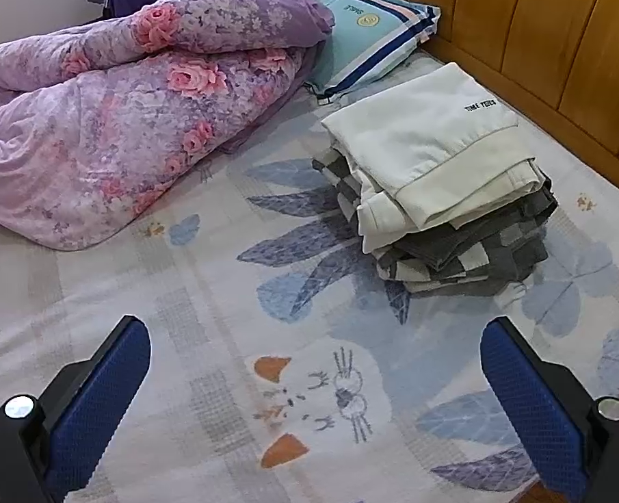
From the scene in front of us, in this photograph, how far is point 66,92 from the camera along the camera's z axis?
78.2 cm

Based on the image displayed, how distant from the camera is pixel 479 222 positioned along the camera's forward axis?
0.599 m

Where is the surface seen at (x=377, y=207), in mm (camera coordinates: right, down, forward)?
(93, -60, 566)

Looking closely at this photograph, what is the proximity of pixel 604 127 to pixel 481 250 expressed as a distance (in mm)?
436

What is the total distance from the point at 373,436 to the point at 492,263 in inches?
11.85

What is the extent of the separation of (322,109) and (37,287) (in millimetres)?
720

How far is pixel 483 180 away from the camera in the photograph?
1.815ft

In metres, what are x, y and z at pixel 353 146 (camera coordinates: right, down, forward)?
(0.068, -0.161, 0.626)

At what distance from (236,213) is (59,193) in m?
0.369

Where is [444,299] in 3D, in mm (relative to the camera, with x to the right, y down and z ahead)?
(210, 78, 632)

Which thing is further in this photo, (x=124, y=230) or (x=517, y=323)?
(x=124, y=230)

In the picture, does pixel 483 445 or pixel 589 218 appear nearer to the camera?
pixel 483 445

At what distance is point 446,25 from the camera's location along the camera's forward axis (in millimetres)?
926

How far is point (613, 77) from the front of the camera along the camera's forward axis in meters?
0.608

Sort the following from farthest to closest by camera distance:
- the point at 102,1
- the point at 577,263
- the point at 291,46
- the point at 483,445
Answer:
1. the point at 102,1
2. the point at 291,46
3. the point at 577,263
4. the point at 483,445

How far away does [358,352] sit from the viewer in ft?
1.953

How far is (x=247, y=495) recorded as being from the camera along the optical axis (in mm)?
478

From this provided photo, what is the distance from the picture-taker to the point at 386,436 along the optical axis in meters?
0.519

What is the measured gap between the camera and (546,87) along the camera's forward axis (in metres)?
0.765

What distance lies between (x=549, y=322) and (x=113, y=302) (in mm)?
716

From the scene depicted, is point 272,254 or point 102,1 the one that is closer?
point 272,254

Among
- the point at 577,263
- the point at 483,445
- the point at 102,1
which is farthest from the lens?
the point at 102,1

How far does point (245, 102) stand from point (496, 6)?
2.022 ft
